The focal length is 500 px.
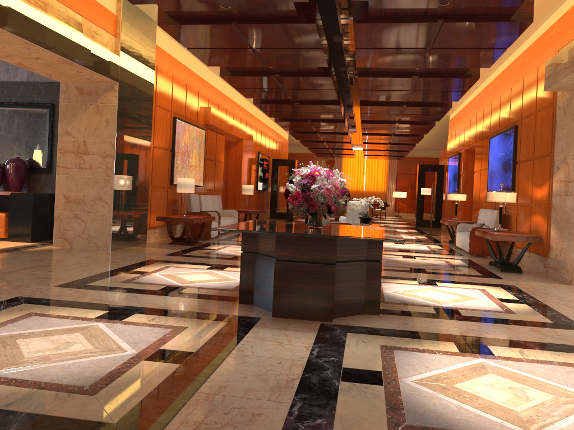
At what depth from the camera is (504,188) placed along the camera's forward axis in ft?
33.0

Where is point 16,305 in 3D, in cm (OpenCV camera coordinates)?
(-230, 94, 423)

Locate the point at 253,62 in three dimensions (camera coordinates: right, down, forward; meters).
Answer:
(-0.58, -2.27, 8.51)

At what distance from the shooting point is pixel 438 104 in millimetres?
11758

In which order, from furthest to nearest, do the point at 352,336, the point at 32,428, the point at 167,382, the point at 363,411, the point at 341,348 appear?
the point at 352,336, the point at 341,348, the point at 167,382, the point at 363,411, the point at 32,428

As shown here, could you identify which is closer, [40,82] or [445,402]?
[445,402]

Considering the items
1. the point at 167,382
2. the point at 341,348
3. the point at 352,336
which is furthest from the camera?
the point at 352,336

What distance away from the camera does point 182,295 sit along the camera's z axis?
4938 millimetres

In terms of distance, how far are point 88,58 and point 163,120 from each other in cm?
289

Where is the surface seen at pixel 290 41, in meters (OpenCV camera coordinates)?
(0.04, -2.24, 7.23)

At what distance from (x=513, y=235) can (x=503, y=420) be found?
562cm

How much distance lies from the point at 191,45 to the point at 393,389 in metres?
6.30

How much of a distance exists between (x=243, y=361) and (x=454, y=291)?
141 inches

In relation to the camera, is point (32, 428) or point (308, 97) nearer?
point (32, 428)

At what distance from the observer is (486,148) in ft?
39.3

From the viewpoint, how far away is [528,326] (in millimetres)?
4370

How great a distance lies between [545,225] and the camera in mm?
7791

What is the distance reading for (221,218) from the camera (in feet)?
39.3

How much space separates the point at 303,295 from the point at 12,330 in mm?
2204

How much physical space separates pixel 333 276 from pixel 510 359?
1443 mm

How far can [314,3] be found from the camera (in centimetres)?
642

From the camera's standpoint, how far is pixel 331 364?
124 inches

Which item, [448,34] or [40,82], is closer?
[448,34]
